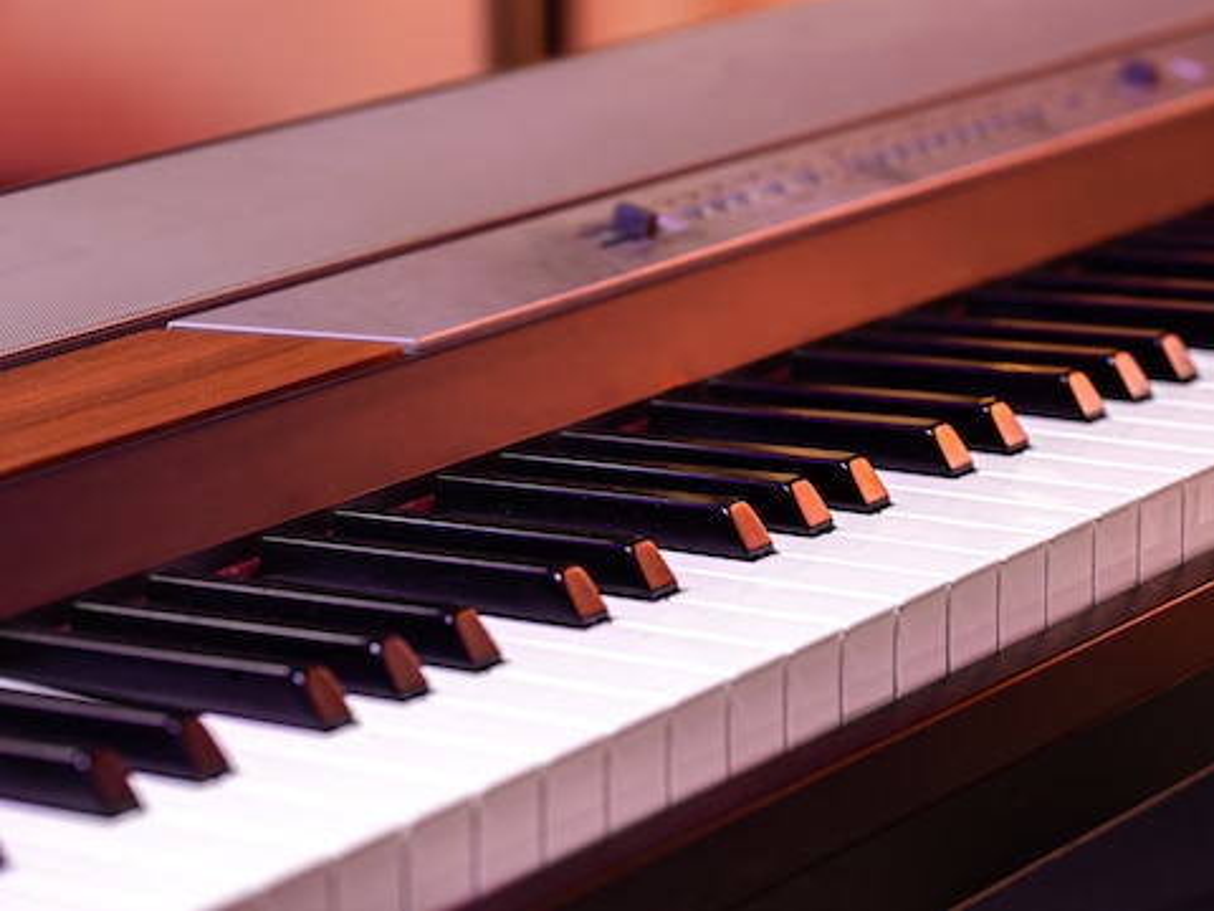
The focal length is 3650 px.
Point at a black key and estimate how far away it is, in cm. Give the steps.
Position in the image: (264, 641)
Opposite edges: (72, 608), (421, 671)
Apparent size = √((421 - 72)² + (671 - 608)²) = 355 px
Actual size ≈ 8.1 cm
Distance = focal length × actual size / apparent size = 3650 × 8.1 / 355 = 83.3 cm
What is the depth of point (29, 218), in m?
0.956
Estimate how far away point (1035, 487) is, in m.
0.951
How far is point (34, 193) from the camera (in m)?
0.967
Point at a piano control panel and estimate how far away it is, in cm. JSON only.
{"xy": [792, 188], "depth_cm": 108.0}
